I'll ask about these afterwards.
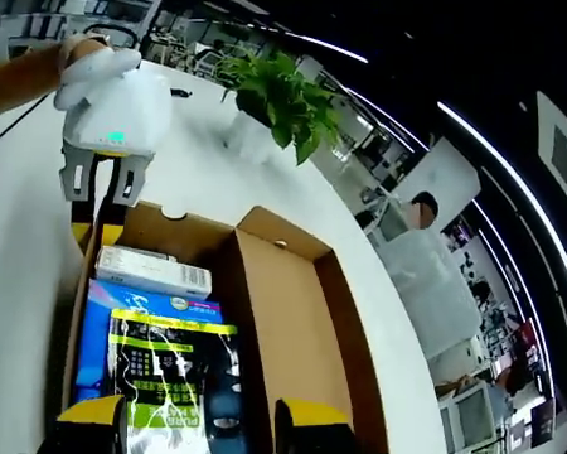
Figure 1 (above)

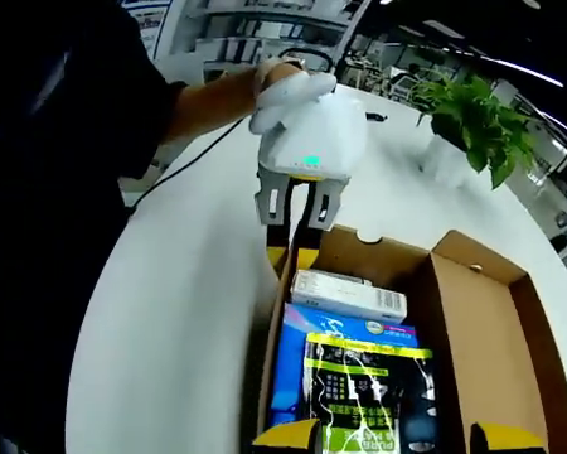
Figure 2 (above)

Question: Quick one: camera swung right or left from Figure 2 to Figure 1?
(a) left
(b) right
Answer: b

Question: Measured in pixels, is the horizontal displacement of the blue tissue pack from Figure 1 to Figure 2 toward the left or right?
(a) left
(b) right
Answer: b

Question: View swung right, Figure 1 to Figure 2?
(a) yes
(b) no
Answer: b

